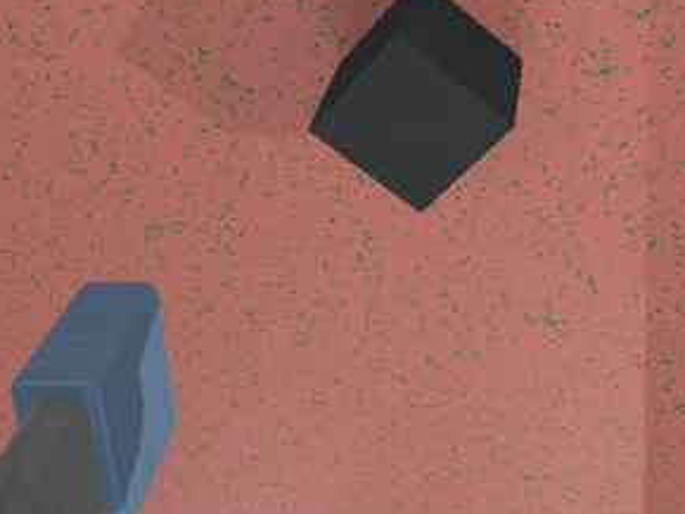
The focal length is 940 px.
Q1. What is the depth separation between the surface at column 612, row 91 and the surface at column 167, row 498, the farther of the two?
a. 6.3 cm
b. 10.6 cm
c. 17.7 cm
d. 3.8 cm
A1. c.

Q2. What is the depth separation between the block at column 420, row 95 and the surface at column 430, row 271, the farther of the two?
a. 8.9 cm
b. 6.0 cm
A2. a.

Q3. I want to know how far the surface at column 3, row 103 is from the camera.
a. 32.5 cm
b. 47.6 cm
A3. a.

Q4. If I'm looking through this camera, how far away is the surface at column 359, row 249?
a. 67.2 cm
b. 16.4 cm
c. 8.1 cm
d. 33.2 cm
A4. d.

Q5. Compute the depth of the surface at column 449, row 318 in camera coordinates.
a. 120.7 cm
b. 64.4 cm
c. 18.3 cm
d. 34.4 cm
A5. d.

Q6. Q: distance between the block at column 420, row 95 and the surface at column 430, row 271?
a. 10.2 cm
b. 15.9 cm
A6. a.

